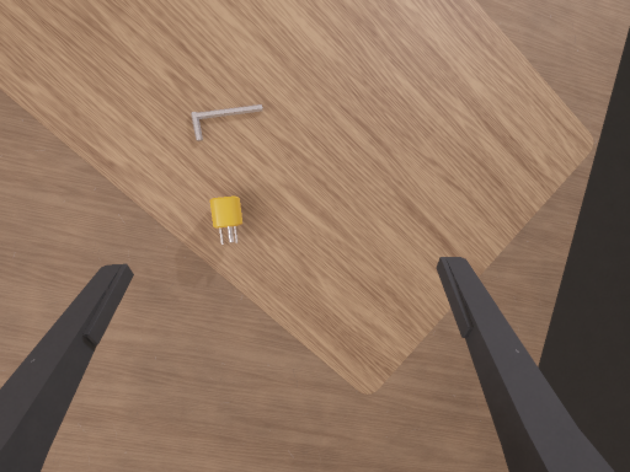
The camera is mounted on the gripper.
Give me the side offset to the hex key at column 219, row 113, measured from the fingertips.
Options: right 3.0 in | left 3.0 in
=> left 3.0 in
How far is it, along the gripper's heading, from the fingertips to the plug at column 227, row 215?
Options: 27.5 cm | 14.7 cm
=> 14.7 cm
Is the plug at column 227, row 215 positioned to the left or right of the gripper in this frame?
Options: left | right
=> left
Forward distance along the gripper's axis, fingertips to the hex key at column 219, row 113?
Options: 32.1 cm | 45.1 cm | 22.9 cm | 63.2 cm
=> 22.9 cm
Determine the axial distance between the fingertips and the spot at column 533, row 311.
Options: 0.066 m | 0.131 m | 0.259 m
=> 0.131 m
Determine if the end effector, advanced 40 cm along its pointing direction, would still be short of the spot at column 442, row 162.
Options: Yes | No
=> No
